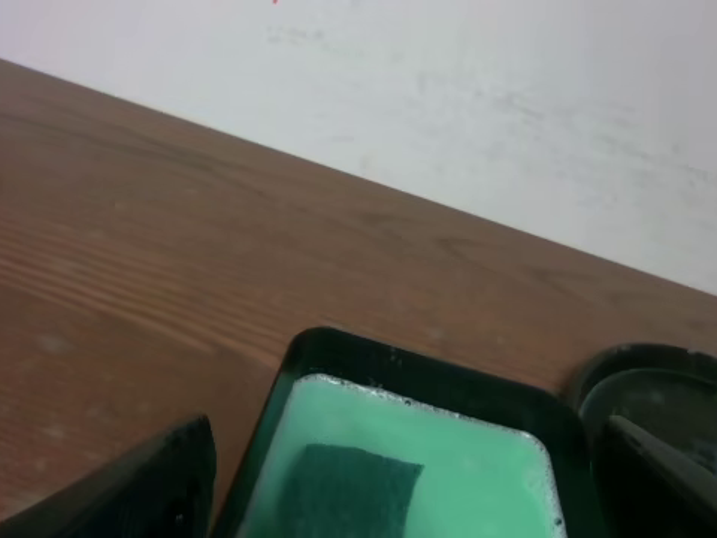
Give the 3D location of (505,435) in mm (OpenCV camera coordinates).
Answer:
(97, 109, 310)

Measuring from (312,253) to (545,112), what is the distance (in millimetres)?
315

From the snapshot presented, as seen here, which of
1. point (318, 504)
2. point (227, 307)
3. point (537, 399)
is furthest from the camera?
point (227, 307)

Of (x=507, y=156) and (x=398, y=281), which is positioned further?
(x=507, y=156)

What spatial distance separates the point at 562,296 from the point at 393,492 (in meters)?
0.321

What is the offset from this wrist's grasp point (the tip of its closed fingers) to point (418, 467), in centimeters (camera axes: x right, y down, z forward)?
(2.7, 8.0, 18.2)

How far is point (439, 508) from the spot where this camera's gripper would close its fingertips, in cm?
19.4

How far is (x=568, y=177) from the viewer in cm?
56.4

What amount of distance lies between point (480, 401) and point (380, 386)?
0.216ft

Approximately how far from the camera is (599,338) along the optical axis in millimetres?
450

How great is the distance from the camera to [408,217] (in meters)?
0.551

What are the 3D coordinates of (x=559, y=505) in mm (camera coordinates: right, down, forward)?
(119, 140, 275)

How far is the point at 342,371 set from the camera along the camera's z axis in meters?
0.313

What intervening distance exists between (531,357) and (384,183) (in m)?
0.302

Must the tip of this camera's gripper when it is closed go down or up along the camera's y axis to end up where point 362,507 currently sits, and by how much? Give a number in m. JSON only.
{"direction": "down", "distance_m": 0.089}

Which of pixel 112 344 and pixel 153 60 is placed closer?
pixel 112 344

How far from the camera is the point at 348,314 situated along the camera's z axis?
387 mm

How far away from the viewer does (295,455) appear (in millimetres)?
266

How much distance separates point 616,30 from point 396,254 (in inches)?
13.04

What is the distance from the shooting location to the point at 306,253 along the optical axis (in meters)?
0.443

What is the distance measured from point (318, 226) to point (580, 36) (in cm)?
34.1

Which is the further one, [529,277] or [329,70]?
[329,70]

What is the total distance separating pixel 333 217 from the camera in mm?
507

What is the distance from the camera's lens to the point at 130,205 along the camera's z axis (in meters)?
0.435

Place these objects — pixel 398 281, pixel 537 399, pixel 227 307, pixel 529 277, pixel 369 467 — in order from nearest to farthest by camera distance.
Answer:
1. pixel 369 467
2. pixel 537 399
3. pixel 227 307
4. pixel 398 281
5. pixel 529 277

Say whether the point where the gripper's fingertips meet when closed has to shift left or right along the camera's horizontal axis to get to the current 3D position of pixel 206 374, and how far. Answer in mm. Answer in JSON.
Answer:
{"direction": "left", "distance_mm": 100}

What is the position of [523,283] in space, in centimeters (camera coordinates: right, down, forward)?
(17.5, 1.5, 50.0)
